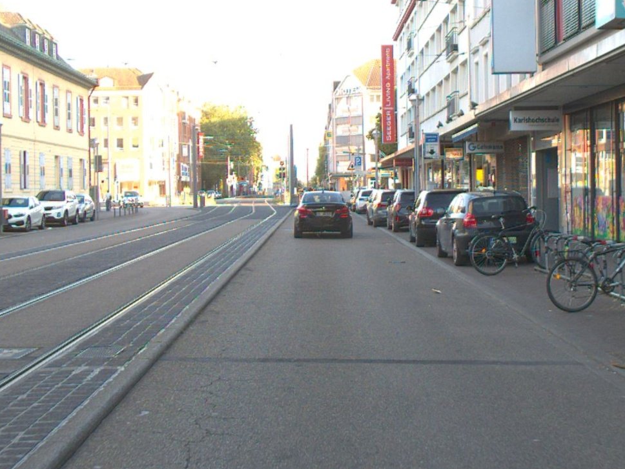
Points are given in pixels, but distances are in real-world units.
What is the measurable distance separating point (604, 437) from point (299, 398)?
2286 mm

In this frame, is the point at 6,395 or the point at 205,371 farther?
the point at 205,371

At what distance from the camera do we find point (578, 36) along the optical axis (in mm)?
25277

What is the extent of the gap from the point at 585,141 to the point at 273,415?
20.0 meters

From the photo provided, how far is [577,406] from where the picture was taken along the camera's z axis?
7.56 m

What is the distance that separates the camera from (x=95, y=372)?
8.68 meters

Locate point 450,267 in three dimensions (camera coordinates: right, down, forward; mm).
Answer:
(2764, 615, 20800)

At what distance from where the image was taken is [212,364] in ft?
31.1

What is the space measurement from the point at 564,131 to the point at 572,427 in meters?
21.6

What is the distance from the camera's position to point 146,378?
8.58m

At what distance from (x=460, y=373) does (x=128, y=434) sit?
10.8 ft

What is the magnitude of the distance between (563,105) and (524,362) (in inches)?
734

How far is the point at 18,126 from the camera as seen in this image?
57.7 metres

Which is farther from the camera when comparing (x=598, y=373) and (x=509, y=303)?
(x=509, y=303)

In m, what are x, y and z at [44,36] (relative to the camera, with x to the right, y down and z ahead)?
(-17.23, -12.11, 66.96)

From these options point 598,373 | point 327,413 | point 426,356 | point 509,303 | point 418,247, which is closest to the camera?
point 327,413

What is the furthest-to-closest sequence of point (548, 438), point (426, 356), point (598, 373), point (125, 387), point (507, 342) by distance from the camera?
point (507, 342), point (426, 356), point (598, 373), point (125, 387), point (548, 438)

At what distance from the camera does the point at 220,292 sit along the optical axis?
15.6 meters

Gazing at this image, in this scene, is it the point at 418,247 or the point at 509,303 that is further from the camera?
the point at 418,247

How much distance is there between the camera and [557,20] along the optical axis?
28100 millimetres

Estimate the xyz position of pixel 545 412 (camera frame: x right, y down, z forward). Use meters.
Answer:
(1.65, 1.20, 7.38)

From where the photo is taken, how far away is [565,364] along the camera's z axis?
9.34m

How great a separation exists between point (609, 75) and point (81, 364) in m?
13.9
